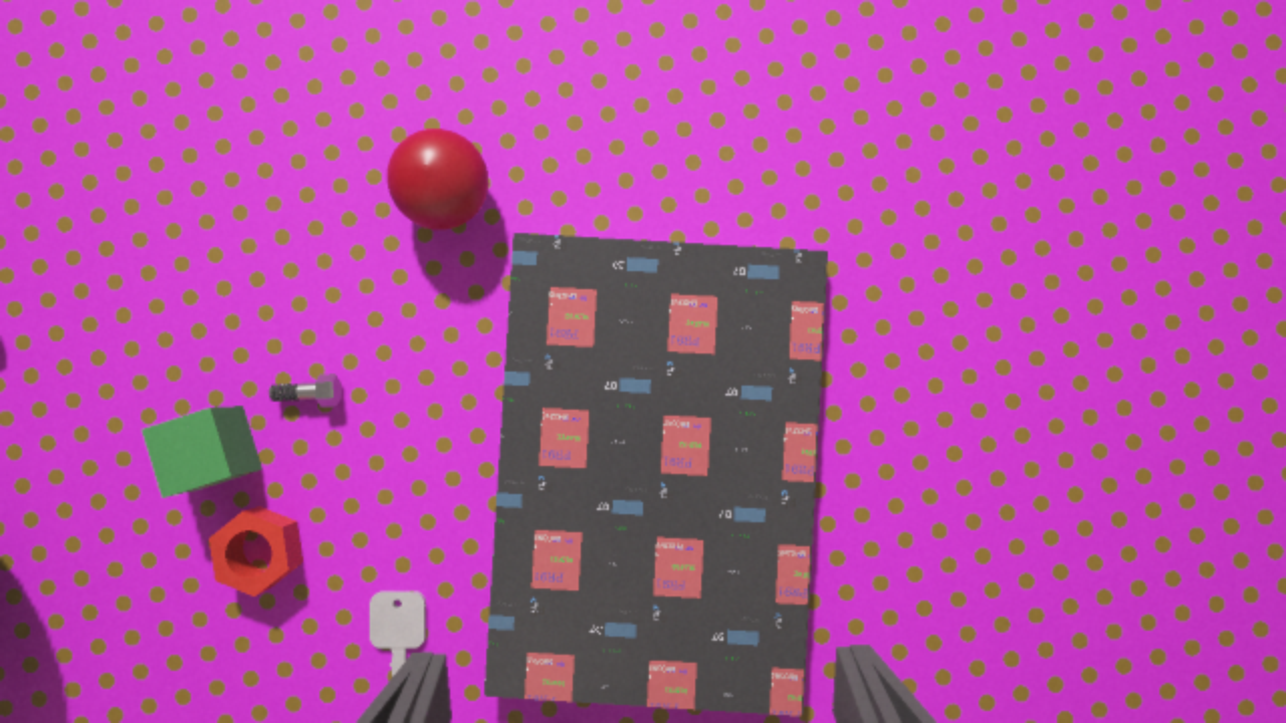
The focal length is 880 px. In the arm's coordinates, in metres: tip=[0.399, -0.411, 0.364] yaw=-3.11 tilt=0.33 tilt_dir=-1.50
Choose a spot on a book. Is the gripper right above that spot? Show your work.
Book: pixel (658, 474)
Where the gripper would land: (648, 469)
Error right in the picture: about 0.004 m
Error up in the picture: about -0.002 m
Picture right, in the arm's axes = (cos(yaw), sin(yaw)) = (cos(-3.11), sin(-3.11)) = (-1.000, -0.032)
Picture up, in the arm's axes = (-sin(yaw), cos(yaw)) = (0.032, -1.000)
Move = error right * picture right + error up * picture up = 0.004 * (-1.000, -0.032) + (-0.002) * (0.032, -1.000) = (-0.004, 0.002) m
Target = tip + move = (0.399, -0.411) + (-0.004, 0.002) = (0.395, -0.409) m
Distance to move = sqrt((-0.004)^2 + 0.002^2) = 0.004 m
Lined up (within 0.02 m)? 0.004 < 0.02, so yes
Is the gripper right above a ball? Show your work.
Ball: pixel (437, 179)
Where the gripper would land: (648, 469)
Error right in the picture: about -0.084 m
Error up in the picture: about 0.122 m
Picture right, in the arm's axes = (cos(yaw), sin(yaw)) = (cos(-3.11), sin(-3.11)) = (-1.000, -0.032)
Picture up, in the arm's axes = (-sin(yaw), cos(yaw)) = (0.032, -1.000)
Move = error right * picture right + error up * picture up = -0.084 * (-1.000, -0.032) + 0.122 * (0.032, -1.000) = (0.088, -0.119) m
Target = tip + move = (0.399, -0.411) + (0.088, -0.119) = (0.487, -0.530) m
Distance to move = sqrt(0.088^2 + (-0.119)^2) = 0.148 m
Lined up (within 0.02 m)? 0.148 >= 0.02, so no
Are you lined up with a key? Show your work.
Key: pixel (398, 623)
Where the gripper would land: (648, 469)
Error right in the picture: about -0.112 m
Error up in the picture: about -0.067 m
Picture right, in the arm's axes = (cos(yaw), sin(yaw)) = (cos(-3.11), sin(-3.11)) = (-1.000, -0.032)
Picture up, in the arm's axes = (-sin(yaw), cos(yaw)) = (0.032, -1.000)
Move = error right * picture right + error up * picture up = -0.112 * (-1.000, -0.032) + (-0.067) * (0.032, -1.000) = (0.110, 0.071) m
Target = tip + move = (0.399, -0.411) + (0.110, 0.071) = (0.509, -0.340) m
Distance to move = sqrt(0.110^2 + 0.071^2) = 0.131 m
Lined up (within 0.02 m)? 0.131 >= 0.02, so no
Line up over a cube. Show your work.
Cube: pixel (201, 448)
Where the gripper would land: (648, 469)
Error right in the picture: about -0.186 m
Error up in the picture: about 0.013 m
Picture right, in the arm's axes = (cos(yaw), sin(yaw)) = (cos(-3.11), sin(-3.11)) = (-1.000, -0.032)
Picture up, in the arm's axes = (-sin(yaw), cos(yaw)) = (0.032, -1.000)
Move = error right * picture right + error up * picture up = -0.186 * (-1.000, -0.032) + 0.013 * (0.032, -1.000) = (0.186, -0.007) m
Target = tip + move = (0.399, -0.411) + (0.186, -0.007) = (0.585, -0.418) m
Distance to move = sqrt(0.186^2 + (-0.007)^2) = 0.186 m
Already lined up (within 0.02 m)? 0.186 >= 0.02, so no
